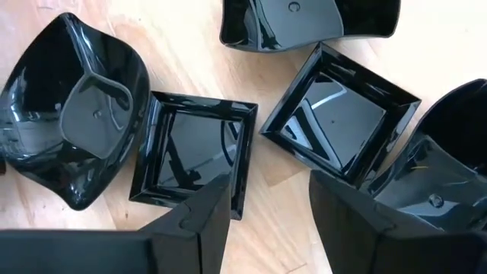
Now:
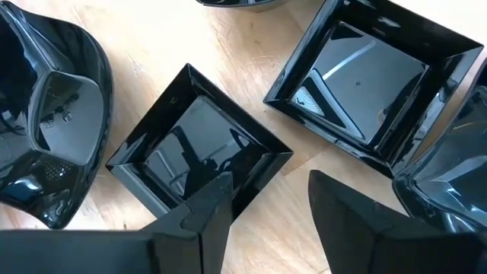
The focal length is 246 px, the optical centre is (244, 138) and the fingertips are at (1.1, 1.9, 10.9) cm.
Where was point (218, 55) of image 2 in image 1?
[228, 82]
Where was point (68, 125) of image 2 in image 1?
[97, 121]
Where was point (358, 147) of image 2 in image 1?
[333, 172]
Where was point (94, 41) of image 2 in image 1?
[140, 58]
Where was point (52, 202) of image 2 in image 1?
[77, 187]
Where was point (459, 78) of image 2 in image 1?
[406, 122]
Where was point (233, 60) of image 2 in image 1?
[240, 88]
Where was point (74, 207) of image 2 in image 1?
[97, 192]
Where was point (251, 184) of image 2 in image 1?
[240, 190]
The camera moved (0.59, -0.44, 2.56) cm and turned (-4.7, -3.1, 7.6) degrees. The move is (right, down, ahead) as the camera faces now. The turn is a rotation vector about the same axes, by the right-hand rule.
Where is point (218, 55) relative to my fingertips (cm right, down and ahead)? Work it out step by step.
In image 1: (228, 82)
Lens distortion: small
With the camera's turn undone = (228, 82) rotated by (4.7, 3.1, -7.6) degrees = (232, 62)
Parallax in x = 232 - 218 = 14 px
Pixels from centre = 232 - 244 = -12 px
Depth = (focal length * move right - pixels from centre * move ahead) / parallax = (246 * 0.59 - (-12) * 2.56) / 14 = (145.14 - (-30.72)) / 14 = 175.86 / 14 = 12.6 cm
Right of the camera = (x - centre x) * depth / focal length = (218 - 244) * 12.6 / 246 = -1.3 cm
Down from the camera = (y - centre y) * depth / focal length = (55 - 138) * 12.6 / 246 = -4.3 cm
Offset = (right, down, depth) - fingertips = (-1.3, -4.3, 12.6) - (1.1, 1.9, 10.9) = (-2.4, -6.2, 1.7) cm
Between the fingers? no
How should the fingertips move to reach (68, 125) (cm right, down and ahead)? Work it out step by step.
In image 1: (97, 121)
Lens distortion: small
With the camera's turn undone = (97, 121) rotated by (4.7, 3.1, -7.6) degrees = (111, 120)
Parallax in x = 111 - 68 = 43 px
Pixels from centre = 111 - 244 = -133 px
Depth = (focal length * move right - pixels from centre * move ahead) / parallax = (246 * 0.59 - (-133) * 2.56) / 43 = (145.14 - (-340.48)) / 43 = 485.62 / 43 = 11.3 cm
Right of the camera = (x - centre x) * depth / focal length = (68 - 244) * 11.3 / 246 = -8.1 cm
Down from the camera = (y - centre y) * depth / focal length = (125 - 138) * 11.3 / 246 = -0.6 cm
Offset = (right, down, depth) - fingertips = (-8.1, -0.6, 11.3) - (1.1, 1.9, 10.9) = (-9.2, -2.5, 0.4) cm
Between the fingers? no
